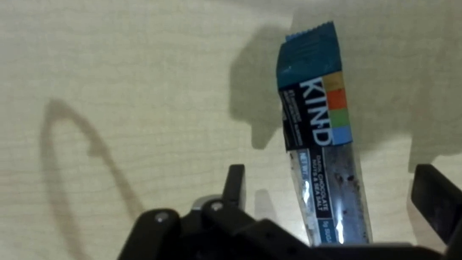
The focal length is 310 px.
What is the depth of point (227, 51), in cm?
18.6
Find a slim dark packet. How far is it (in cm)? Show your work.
Position in the image: (317, 133)
Edges: (285, 143), (351, 132)
Size in the image = sqrt((351 - 285)^2 + (143 - 132)^2) = 67 px
True size: about 3.7 cm
Depth = focal length * true size / size in the image = 310 * 3.7 / 67 = 17.1 cm
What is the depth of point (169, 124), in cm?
20.2
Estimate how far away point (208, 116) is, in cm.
19.6
